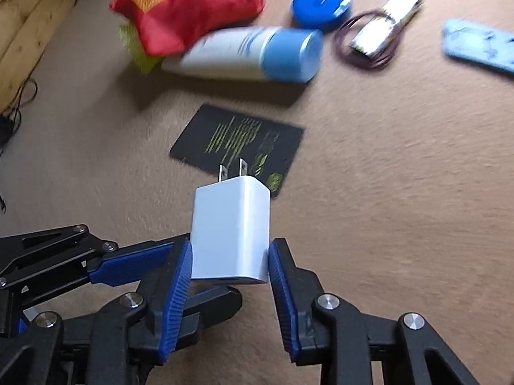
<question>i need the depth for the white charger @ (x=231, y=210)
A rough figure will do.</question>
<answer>Roughly 4 in from the viewpoint.</answer>
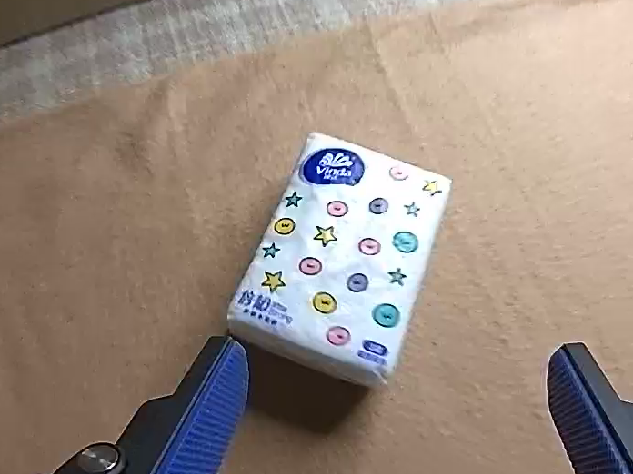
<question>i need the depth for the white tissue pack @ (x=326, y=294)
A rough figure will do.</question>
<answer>Roughly 7 in from the viewpoint.</answer>
